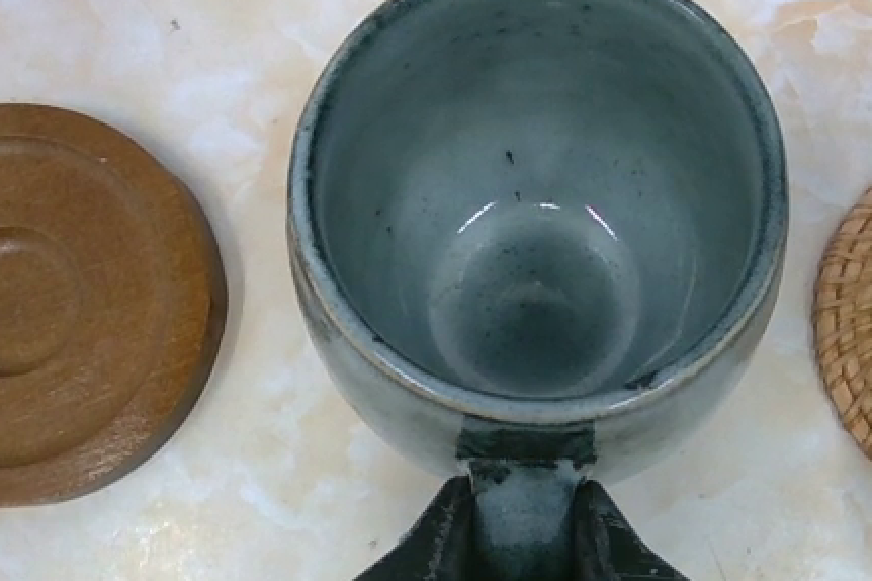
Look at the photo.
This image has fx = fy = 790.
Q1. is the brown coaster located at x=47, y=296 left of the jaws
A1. yes

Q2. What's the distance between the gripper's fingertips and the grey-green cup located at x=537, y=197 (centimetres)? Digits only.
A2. 6.5

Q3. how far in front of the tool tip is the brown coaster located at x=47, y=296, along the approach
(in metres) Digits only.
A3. 0.076

